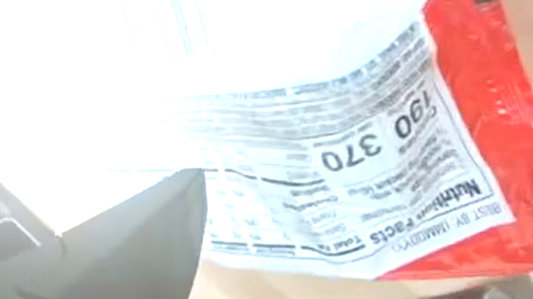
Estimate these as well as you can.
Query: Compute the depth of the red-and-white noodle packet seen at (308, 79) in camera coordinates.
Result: 3.9 inches
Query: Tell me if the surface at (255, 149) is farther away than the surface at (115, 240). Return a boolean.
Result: true
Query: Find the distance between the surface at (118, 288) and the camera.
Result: 3.0 inches
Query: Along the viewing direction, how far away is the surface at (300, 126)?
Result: 4.2 inches
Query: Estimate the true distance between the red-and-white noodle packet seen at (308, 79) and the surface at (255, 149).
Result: 1.0 inches
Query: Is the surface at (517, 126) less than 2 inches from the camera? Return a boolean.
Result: false
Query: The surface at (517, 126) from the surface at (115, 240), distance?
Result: 2.9 inches
